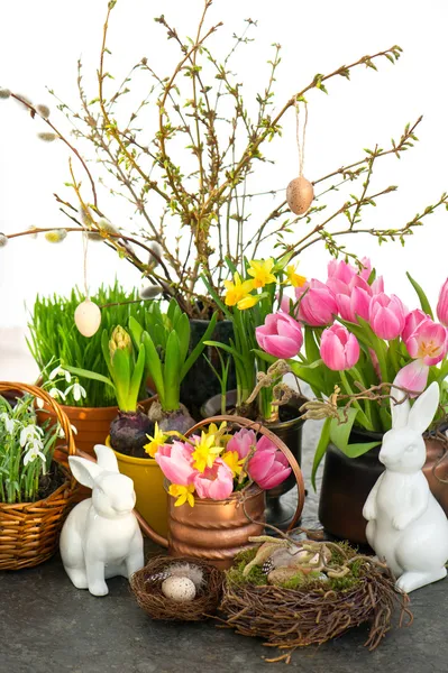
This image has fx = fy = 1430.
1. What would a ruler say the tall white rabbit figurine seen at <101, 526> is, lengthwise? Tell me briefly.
About 0.5 ft.
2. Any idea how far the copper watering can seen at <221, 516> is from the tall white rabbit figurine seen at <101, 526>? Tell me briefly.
Best guess: 0.4 ft.
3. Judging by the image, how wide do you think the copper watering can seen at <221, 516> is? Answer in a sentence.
It's about 0.5 ft across.
